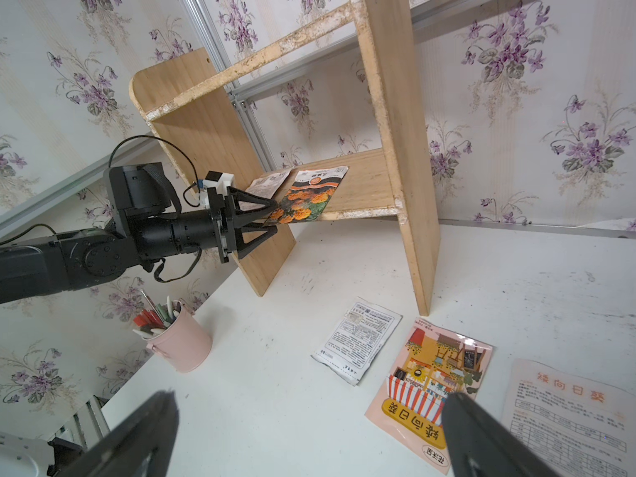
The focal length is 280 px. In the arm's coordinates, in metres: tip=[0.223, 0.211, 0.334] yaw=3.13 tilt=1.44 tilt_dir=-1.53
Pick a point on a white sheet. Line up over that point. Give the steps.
White sheet: pixel (571, 422)
Spot straight below the gripper: below the picture
Offset right in the picture ≈ 0.191 m
Offset up in the picture ≈ 0.107 m
Picture right, in the arm's axes = (cos(yaw), sin(yaw)) = (cos(3.13), sin(3.13)) = (-1.000, 0.012)
Picture up, in the arm's axes = (-sin(yaw), cos(yaw)) = (-0.012, -1.000)
Move = offset right · picture right + offset up · picture up = 0.191 · (-1.000, 0.012) + 0.107 · (-0.012, -1.000) = (-0.192, -0.105) m
New position = tip + move = (0.223, 0.211) + (-0.192, -0.105) = (0.031, 0.106) m
Distance to move = √((-0.192)² + (-0.105)²) = 0.219 m
Lined up before moving (within 0.02 m)? 0.219 ≥ 0.02, so no
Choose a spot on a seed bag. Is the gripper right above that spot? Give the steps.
Seed bag: pixel (305, 200)
Spot straight below the gripper: below the picture
Offset right in the picture ≈ -0.044 m
Offset up in the picture ≈ 0.391 m
Picture right, in the arm's axes = (cos(yaw), sin(yaw)) = (cos(3.13), sin(3.13)) = (-1.000, 0.012)
Picture up, in the arm's axes = (-sin(yaw), cos(yaw)) = (-0.012, -1.000)
Move = offset right · picture right + offset up · picture up = -0.044 · (-1.000, 0.012) + 0.391 · (-0.012, -1.000) = (0.039, -0.392) m
New position = tip + move = (0.223, 0.211) + (0.039, -0.392) = (0.262, -0.181) m
Distance to move = √(0.039² + (-0.392)²) = 0.394 m
Lined up (within 0.02 m)? 0.394 ≥ 0.02, so no
